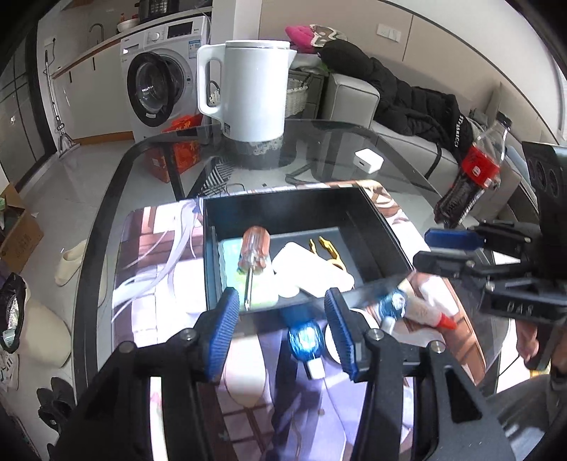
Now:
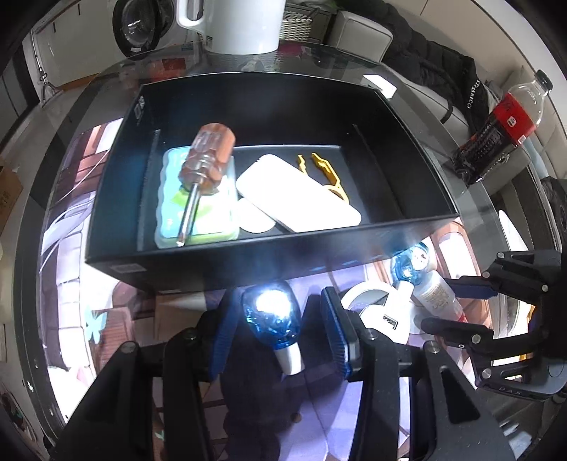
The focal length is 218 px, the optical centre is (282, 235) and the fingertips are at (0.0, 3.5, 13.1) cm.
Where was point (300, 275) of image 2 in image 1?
[323, 318]
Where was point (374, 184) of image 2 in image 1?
[362, 255]
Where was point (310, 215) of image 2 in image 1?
[321, 283]
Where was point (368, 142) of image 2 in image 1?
[356, 224]
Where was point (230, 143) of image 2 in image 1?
[268, 240]
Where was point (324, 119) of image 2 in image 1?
[326, 211]
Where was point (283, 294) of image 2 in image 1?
[313, 328]
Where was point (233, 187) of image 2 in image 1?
[270, 267]
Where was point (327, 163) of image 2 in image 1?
[330, 243]
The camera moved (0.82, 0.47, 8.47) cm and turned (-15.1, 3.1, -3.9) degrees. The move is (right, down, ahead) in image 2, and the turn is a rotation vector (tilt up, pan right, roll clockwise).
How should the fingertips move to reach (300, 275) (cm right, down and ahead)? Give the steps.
Same point in image 1: (323, 318)
Lens distortion: too large to triangulate
Depth ≈ 13.0 cm
Right of the camera = (x − centre x) × depth ÷ focal length = (300 − 282) × 13.0 ÷ 218 = 1.1 cm
Down from the camera = (y − centre y) × depth ÷ focal length = (275 − 235) × 13.0 ÷ 218 = 2.4 cm
From the fingertips = (right, down, depth) − fingertips = (1.1, 2.4, 13.0) − (0.0, 3.5, 13.1) = (1.1, -1.1, -0.1) cm
Between the fingers? maybe
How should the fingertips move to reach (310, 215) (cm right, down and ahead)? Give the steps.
Same point in image 1: (321, 283)
Lens distortion: too large to triangulate
Depth ≈ 13.0 cm
Right of the camera = (x − centre x) × depth ÷ focal length = (310 − 282) × 13.0 ÷ 218 = 1.7 cm
Down from the camera = (y − centre y) × depth ÷ focal length = (215 − 235) × 13.0 ÷ 218 = -1.2 cm
From the fingertips = (right, down, depth) − fingertips = (1.7, -1.2, 13.0) − (0.0, 3.5, 13.1) = (1.7, -4.7, -0.1) cm
Between the fingers? no
